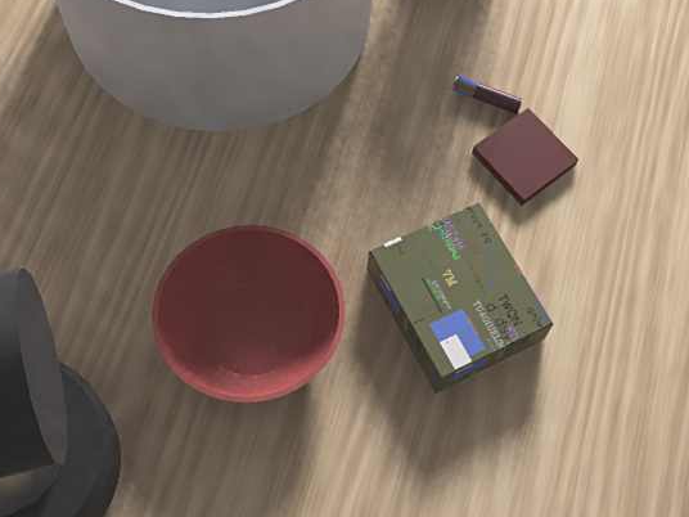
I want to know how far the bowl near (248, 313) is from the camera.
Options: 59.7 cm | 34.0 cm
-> 59.7 cm
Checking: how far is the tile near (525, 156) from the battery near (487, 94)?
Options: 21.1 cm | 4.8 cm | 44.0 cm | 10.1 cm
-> 4.8 cm
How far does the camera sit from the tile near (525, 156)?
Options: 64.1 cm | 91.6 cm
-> 64.1 cm
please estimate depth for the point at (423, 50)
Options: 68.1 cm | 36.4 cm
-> 68.1 cm
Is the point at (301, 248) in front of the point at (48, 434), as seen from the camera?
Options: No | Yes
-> No
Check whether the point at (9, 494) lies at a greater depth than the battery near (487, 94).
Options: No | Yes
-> No
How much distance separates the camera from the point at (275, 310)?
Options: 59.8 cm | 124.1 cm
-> 59.8 cm
